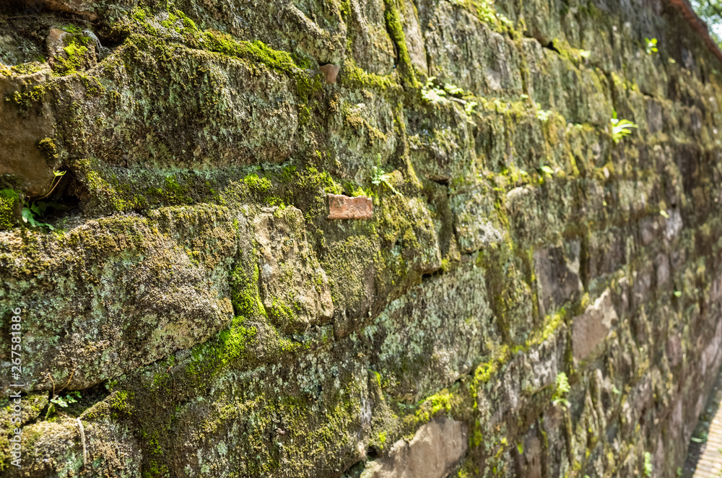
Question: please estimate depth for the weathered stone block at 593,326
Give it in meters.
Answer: 2.71

